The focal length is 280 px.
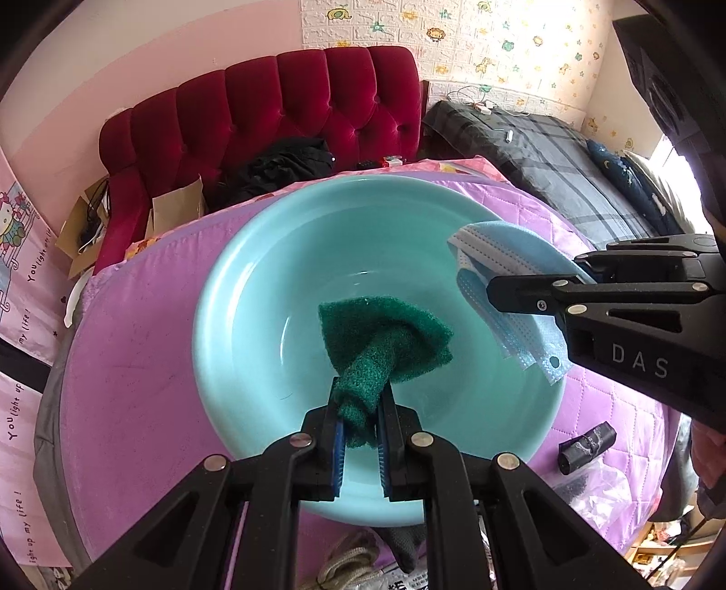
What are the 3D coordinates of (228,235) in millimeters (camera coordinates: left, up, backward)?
(171, 103, -328)

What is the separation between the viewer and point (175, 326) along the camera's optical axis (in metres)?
0.266

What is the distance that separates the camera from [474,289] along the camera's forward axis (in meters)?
0.140

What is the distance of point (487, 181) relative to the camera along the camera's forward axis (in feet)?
1.267

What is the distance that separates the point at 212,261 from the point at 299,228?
147 millimetres

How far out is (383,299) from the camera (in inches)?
4.45

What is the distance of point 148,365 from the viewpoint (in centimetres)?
24.3

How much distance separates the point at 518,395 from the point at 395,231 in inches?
7.32

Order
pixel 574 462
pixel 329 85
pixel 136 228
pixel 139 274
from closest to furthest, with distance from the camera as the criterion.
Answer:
pixel 574 462
pixel 139 274
pixel 136 228
pixel 329 85

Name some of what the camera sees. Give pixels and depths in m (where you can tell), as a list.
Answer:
- red tufted sofa [282,105]: 0.745 m
- big turquoise basin [254,290]: 0.222 m
- purple quilted mat [135,344]: 0.251 m
- dark plaid bed [566,167]: 0.880 m
- black roll [585,446]

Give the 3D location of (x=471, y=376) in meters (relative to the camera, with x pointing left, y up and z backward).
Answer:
(-0.105, -0.058, -0.239)

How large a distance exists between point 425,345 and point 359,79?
3.503 feet

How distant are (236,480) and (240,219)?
0.354m

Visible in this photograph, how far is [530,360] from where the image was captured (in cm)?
12.9

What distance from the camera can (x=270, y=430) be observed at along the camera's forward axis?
16.5 centimetres

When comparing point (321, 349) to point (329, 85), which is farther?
point (329, 85)

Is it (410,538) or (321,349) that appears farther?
(321,349)

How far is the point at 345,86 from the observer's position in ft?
2.477
